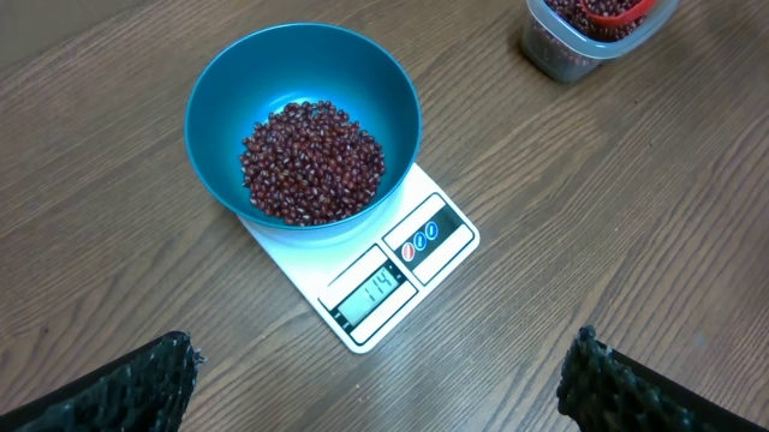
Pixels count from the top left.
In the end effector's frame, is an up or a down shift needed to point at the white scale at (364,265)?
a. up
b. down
b. down

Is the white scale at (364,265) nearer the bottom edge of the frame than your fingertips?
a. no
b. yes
a. no

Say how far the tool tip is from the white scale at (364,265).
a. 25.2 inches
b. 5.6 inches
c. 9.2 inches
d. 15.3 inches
c. 9.2 inches

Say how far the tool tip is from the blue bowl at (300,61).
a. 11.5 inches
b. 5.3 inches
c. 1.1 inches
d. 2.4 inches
a. 11.5 inches

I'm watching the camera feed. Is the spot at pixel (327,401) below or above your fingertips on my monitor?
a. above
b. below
b. below

